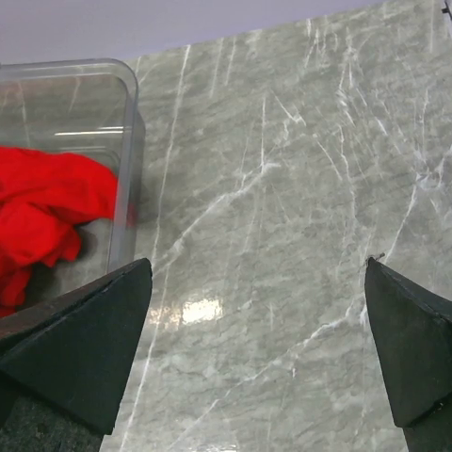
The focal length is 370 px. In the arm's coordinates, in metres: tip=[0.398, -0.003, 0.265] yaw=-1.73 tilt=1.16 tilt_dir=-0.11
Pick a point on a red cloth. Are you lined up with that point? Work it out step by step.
Red cloth: pixel (24, 197)
Spot straight below the gripper: (297, 307)
Error right in the picture ≈ -0.303 m
Error up in the picture ≈ 0.120 m
Picture right, in the arm's axes = (cos(yaw), sin(yaw)) = (cos(-1.73), sin(-1.73)) = (-0.159, -0.987)
Picture up, in the arm's axes = (-sin(yaw), cos(yaw)) = (0.987, -0.159)
Move = error right × picture right + error up × picture up = -0.303 × (-0.159, -0.987) + 0.120 × (0.987, -0.159) = (0.167, 0.280) m
New position = tip + move = (0.398, -0.003) + (0.167, 0.280) = (0.565, 0.277) m
Length of the move = √(0.167² + 0.280²) = 0.326 m
Lined up (within 0.02 m)? 0.326 ≥ 0.02, so no
